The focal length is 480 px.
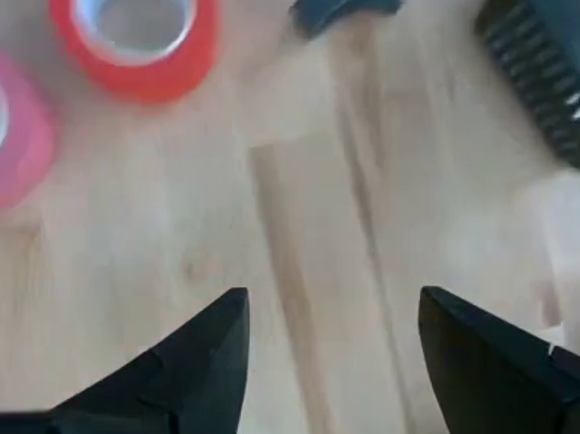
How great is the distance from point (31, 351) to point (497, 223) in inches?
8.28

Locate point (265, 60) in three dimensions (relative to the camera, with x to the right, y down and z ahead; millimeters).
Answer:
(-11, -68, 212)

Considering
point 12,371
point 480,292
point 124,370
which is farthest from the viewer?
point 480,292

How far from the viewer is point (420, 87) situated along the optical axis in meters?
0.222

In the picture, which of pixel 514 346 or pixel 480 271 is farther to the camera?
pixel 480 271

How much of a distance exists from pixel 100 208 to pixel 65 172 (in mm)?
20

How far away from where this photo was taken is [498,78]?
228 mm

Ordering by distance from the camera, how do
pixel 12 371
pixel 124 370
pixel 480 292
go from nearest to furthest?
1. pixel 124 370
2. pixel 12 371
3. pixel 480 292

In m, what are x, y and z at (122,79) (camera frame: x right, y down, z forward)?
(-0.062, -0.051, 0.180)

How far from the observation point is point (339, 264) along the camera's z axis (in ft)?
0.694

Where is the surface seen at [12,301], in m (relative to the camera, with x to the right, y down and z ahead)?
(-0.111, 0.034, 0.191)

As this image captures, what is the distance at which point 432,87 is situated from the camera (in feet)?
0.730

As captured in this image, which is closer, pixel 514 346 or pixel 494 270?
pixel 514 346

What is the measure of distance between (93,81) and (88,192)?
46mm

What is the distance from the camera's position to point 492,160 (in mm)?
225

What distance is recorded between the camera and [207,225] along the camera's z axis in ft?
0.670

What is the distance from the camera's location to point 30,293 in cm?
19.3

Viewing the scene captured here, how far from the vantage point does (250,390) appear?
0.665ft

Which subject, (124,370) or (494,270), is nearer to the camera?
(124,370)

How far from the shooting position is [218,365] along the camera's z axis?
7.5 cm

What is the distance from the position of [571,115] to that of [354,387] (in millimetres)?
147

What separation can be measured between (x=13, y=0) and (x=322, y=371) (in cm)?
20.1

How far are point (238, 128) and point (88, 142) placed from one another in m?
0.062
